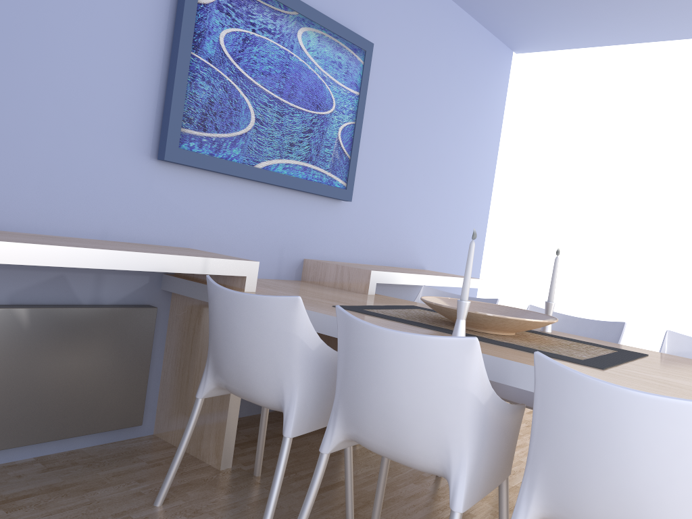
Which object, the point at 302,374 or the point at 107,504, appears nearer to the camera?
the point at 302,374

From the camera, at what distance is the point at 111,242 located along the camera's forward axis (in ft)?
7.42

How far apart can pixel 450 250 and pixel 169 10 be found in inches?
108

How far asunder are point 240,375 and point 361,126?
1922 mm

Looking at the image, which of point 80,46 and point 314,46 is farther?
point 314,46

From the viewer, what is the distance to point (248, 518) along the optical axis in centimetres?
202

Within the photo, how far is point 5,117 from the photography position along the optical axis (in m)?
2.03

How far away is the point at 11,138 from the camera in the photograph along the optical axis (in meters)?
2.05

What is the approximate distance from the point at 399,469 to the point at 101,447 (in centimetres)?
126

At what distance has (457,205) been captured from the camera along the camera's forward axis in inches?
179

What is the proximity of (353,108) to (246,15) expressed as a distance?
2.79 ft

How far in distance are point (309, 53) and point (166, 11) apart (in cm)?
79

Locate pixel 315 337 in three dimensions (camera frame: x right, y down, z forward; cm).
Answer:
(-9, 24, 184)

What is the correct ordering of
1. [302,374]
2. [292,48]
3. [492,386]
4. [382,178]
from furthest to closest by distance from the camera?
[382,178] > [292,48] > [492,386] > [302,374]

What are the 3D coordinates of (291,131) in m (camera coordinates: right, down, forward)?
(-0.27, -0.64, 2.98)

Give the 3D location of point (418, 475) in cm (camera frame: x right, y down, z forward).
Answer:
(32, 94, 262)

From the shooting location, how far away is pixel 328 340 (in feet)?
10.3

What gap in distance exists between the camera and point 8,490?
198cm

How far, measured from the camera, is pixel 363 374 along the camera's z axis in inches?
61.8

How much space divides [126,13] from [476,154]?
9.87 feet

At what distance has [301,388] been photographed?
1.82 metres

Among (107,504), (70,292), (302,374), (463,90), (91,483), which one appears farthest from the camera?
(463,90)

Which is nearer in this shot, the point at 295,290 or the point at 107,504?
the point at 107,504
